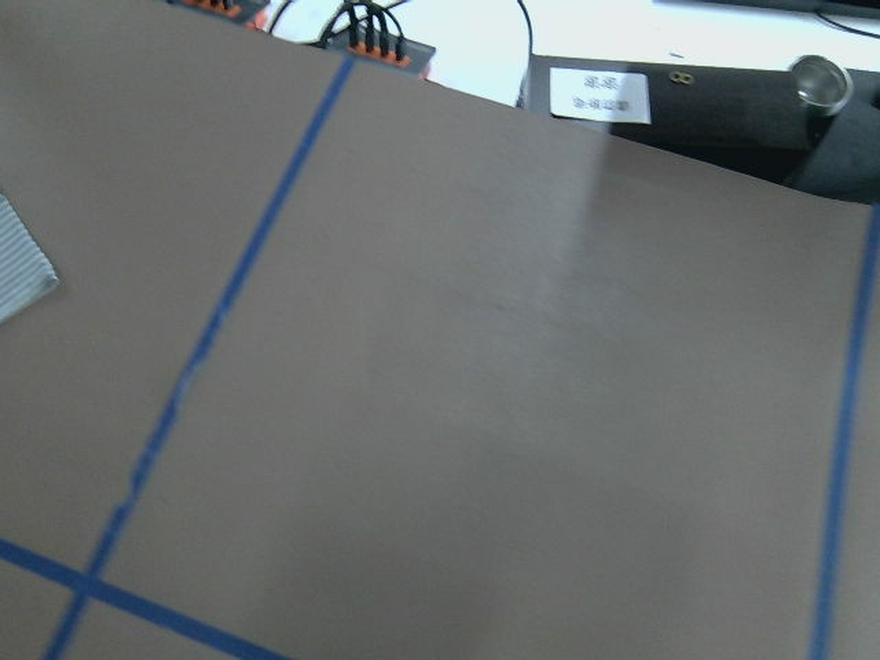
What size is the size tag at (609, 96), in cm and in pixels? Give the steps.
Physical span ≈ 7.8 cm
Opposite edges: (550, 92), (648, 99)
Span in the image = √((648 - 550)² + (99 - 92)²) = 98 px
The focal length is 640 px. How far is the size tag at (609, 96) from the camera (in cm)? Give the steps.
Distance from the camera = focal length · physical span / span in the image = 640 · 7.8 / 98 = 50.9 cm
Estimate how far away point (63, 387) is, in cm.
40.4
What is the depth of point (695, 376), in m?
0.411
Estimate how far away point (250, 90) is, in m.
0.483
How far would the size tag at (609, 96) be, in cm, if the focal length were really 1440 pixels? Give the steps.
Distance from the camera = focal length · physical span / span in the image = 1440 · 7.8 / 98 = 114.6 cm
